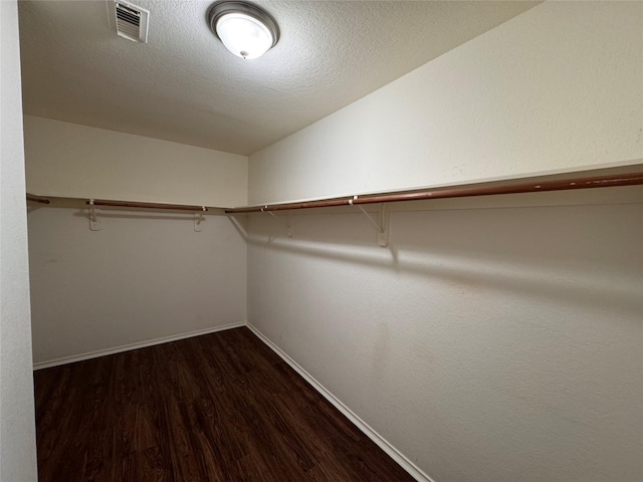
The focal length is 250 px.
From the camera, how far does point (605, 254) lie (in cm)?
85

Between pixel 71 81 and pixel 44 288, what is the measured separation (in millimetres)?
1819

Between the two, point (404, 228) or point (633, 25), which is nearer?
point (633, 25)

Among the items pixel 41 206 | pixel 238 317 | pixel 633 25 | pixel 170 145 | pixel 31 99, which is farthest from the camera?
pixel 238 317

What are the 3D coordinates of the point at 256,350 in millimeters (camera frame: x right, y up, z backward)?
(-698, -1184, -2680)

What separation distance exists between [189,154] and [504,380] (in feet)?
10.8

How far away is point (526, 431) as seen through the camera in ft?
3.34

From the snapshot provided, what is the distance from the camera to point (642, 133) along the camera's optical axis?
0.78m

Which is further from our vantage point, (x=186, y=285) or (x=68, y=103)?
(x=186, y=285)

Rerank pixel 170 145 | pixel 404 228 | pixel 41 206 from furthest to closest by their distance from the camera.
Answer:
pixel 170 145, pixel 41 206, pixel 404 228

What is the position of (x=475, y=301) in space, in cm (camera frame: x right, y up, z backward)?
(71, -28, -115)

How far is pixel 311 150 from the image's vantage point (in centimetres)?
215

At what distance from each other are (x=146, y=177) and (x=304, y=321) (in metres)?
2.21

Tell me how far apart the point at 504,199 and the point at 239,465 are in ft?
6.47

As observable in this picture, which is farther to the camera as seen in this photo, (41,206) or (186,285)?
(186,285)

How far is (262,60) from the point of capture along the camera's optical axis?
1342 millimetres

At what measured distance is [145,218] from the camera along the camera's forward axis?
2654mm

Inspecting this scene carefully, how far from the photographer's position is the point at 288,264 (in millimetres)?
2469

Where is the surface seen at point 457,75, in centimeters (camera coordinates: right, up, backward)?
(66, 80, -120)

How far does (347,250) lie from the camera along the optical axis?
1.81m

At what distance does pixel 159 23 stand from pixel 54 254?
2.33 m

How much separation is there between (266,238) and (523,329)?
2366 mm

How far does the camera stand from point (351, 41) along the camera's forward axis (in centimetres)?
120
